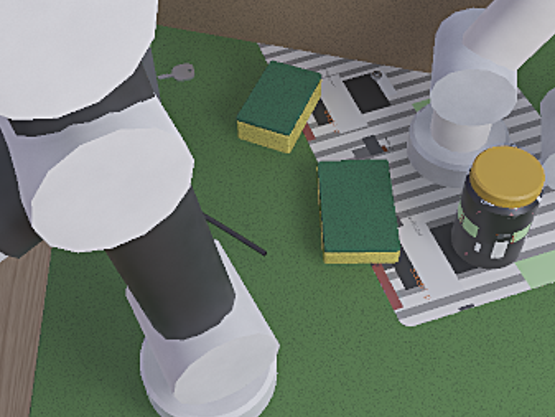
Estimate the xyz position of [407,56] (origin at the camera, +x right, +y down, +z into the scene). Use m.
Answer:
(0.142, -0.167, 0.917)

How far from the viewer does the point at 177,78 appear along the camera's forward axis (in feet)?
3.052

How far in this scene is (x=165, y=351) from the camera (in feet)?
1.976

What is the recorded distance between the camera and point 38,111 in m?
0.339

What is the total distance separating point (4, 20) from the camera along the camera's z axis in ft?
0.974

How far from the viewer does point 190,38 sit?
0.973 metres

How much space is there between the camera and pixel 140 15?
0.329 m

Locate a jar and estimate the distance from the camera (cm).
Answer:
(498, 206), 70.5 cm

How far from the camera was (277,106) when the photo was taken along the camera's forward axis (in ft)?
2.813

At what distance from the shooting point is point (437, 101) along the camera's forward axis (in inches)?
29.47

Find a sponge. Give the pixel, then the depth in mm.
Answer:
[279, 106], 857 mm
